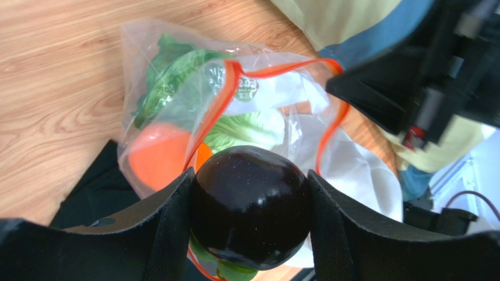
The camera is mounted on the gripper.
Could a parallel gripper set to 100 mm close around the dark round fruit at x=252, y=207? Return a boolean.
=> true
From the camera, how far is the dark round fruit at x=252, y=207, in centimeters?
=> 11
